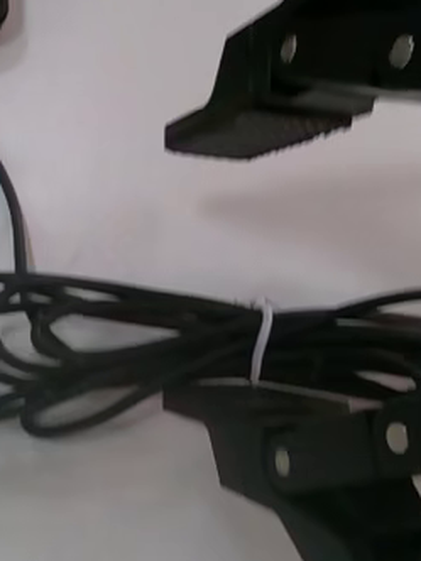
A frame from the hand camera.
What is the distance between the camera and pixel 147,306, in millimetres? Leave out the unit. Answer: 170
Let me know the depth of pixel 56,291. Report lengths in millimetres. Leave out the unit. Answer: 169
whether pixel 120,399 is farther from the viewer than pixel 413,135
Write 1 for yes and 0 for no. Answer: 0
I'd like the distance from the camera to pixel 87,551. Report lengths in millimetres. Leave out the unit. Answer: 156
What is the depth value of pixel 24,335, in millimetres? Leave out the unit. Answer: 173
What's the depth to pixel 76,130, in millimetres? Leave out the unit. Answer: 196
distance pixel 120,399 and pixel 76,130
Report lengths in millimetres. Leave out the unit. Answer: 75
